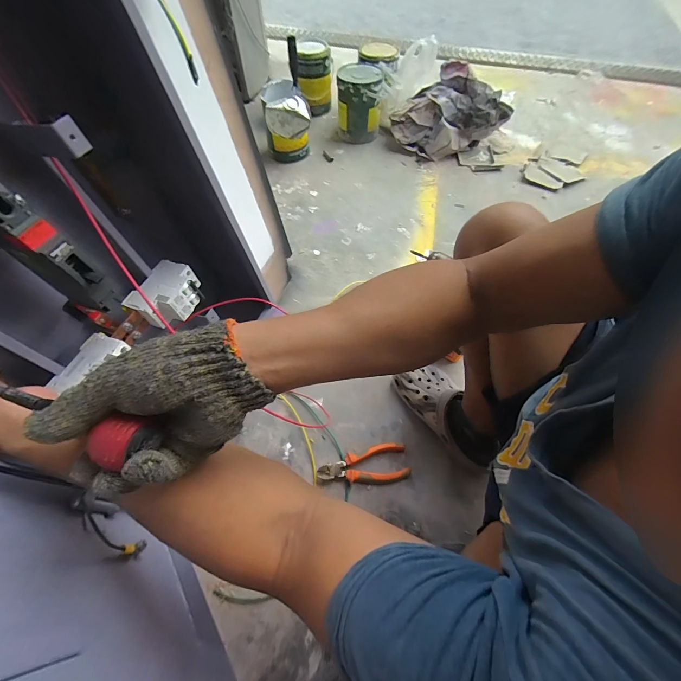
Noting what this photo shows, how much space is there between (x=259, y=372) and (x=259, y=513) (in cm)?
11.6

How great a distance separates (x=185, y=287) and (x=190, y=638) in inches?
15.36

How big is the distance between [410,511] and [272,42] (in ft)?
7.966

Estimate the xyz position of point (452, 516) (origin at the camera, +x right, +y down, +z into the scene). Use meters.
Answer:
(0.209, 0.329, 0.591)

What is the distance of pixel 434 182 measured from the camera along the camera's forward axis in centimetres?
114.6

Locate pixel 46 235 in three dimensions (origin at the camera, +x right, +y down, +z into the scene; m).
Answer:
(-0.253, -0.090, 0.272)

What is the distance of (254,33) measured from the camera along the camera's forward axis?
129.6 centimetres

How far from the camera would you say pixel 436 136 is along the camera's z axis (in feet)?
3.855

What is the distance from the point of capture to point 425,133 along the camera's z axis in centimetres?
119.0

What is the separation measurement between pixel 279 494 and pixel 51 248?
290 mm

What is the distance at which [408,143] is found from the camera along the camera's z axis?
121.1 cm

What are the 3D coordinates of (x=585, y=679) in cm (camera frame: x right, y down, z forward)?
(9.6, 13.3, 12.4)

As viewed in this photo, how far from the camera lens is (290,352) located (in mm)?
234

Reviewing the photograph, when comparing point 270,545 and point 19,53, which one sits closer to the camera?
point 270,545

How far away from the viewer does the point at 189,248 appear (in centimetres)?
51.7

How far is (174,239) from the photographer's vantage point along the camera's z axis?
50.4cm

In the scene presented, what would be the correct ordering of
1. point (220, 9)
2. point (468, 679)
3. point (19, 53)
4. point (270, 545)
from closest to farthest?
point (468, 679) → point (270, 545) → point (19, 53) → point (220, 9)

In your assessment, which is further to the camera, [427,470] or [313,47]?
[313,47]

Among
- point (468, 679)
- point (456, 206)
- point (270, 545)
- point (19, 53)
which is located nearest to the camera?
point (468, 679)

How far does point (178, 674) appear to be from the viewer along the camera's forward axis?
28.6 centimetres

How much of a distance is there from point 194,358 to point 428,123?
135.1cm

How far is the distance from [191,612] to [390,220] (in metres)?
1.028

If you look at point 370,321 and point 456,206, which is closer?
point 370,321
